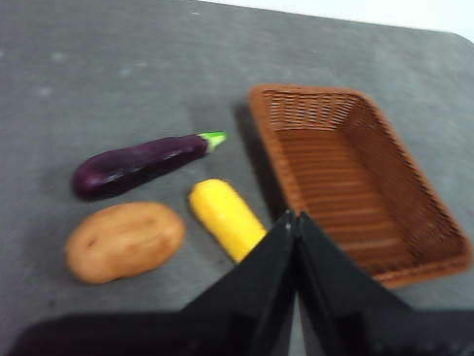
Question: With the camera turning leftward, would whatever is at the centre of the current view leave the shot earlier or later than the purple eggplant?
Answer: Earlier.

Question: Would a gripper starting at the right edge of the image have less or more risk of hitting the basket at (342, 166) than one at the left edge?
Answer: More.

